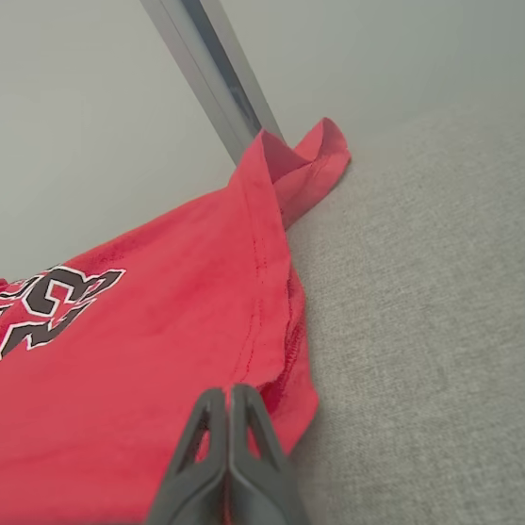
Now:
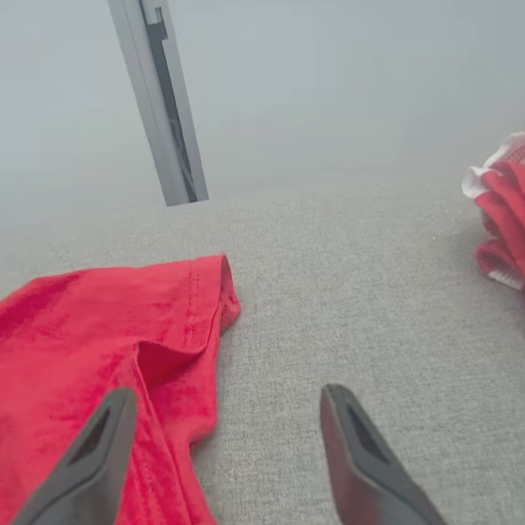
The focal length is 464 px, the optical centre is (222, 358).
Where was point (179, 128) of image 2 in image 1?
[245, 95]
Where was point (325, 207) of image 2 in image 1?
[497, 143]
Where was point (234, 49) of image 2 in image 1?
out of view
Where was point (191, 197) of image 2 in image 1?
hidden
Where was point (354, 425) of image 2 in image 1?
on the gripper
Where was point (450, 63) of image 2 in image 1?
out of view
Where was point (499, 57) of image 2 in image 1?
out of view
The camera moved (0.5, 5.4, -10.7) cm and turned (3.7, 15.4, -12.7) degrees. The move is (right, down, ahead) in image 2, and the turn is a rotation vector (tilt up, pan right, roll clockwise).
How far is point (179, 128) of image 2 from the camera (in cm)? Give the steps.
Same point in image 1: (245, 95)
Lens distortion: small
With the camera's turn undone = (245, 95) rotated by (-3.7, -15.4, 12.7) degrees = (174, 129)
Parallax in x = 174 - 179 = -5 px, too small to triangulate
Estimated depth: about 67.4 cm
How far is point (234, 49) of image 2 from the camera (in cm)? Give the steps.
Same point in image 1: out of view, so can't triangulate
Estimated depth: about 60.7 cm
